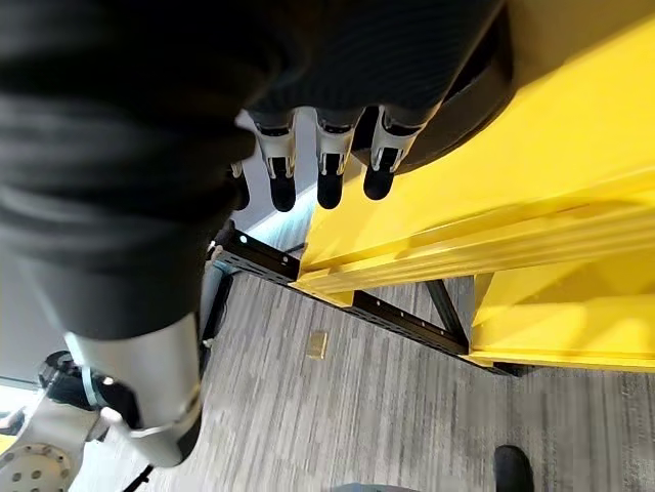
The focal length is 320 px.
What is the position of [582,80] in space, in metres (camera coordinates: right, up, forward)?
(0.175, 0.117, 0.208)

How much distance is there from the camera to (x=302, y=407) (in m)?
1.155

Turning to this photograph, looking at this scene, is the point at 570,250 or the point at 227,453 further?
the point at 227,453

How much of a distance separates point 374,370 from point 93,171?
105.1 centimetres

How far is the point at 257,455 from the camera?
1208mm

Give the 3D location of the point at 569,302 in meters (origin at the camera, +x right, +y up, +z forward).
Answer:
(0.398, -0.064, 0.501)

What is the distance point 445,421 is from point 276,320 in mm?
863

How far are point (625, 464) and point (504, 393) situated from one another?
0.224m

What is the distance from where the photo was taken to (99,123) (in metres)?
0.043

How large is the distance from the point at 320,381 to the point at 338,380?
3.26 inches

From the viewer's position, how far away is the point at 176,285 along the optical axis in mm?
62

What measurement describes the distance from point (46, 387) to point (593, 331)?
656 millimetres

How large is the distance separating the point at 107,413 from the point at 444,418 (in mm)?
896

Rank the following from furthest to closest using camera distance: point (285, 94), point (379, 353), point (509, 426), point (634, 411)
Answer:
1. point (379, 353)
2. point (509, 426)
3. point (634, 411)
4. point (285, 94)

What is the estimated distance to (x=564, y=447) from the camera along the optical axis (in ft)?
2.045

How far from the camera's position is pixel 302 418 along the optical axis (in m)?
1.133

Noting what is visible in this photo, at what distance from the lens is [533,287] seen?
0.553m

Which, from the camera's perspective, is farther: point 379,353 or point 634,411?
point 379,353

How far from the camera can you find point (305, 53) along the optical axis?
2.41 inches

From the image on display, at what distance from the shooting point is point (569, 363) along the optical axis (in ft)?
1.532

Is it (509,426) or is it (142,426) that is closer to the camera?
(142,426)

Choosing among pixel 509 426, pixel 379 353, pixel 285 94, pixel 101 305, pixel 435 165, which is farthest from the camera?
pixel 379 353

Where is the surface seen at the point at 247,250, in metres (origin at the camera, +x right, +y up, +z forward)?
(-0.073, 0.012, 0.363)
